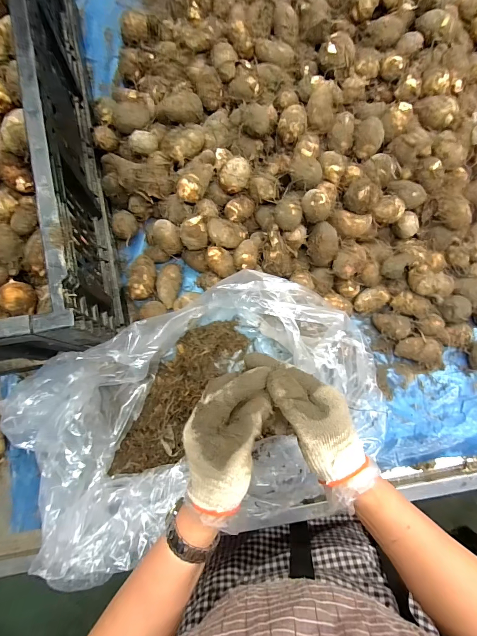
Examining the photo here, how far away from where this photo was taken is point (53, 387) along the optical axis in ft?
1.321

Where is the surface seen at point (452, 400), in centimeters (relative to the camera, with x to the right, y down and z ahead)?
(31.6, 12.3, 45.4)

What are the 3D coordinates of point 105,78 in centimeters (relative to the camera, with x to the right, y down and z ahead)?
(-22.0, -39.4, 55.9)

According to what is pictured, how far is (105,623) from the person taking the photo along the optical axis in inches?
10.95

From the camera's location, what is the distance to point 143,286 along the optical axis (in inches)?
18.38

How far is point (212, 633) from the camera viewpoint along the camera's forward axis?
0.240 metres

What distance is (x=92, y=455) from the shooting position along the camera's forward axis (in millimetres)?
406

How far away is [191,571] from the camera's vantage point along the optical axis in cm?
29.0

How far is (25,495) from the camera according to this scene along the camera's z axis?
0.462 metres

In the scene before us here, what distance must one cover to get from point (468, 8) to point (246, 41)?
337 millimetres

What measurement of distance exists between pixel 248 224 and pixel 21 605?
1.753m

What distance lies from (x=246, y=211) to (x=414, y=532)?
16.51 inches

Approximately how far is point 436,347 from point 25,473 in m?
0.628

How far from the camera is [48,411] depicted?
0.394 m

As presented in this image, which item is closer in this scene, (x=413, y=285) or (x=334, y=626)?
(x=334, y=626)

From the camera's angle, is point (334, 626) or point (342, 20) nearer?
point (334, 626)

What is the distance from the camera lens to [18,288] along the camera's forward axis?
0.387 m

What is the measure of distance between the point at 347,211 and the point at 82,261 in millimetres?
341

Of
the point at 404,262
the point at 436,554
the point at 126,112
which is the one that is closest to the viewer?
the point at 436,554

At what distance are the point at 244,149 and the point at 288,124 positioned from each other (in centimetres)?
6.5

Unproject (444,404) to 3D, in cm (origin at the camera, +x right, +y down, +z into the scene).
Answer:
(30.3, 12.9, 45.5)

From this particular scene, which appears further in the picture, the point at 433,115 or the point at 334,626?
the point at 433,115

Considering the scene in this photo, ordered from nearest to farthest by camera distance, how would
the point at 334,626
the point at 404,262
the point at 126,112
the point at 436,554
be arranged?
the point at 334,626
the point at 436,554
the point at 404,262
the point at 126,112
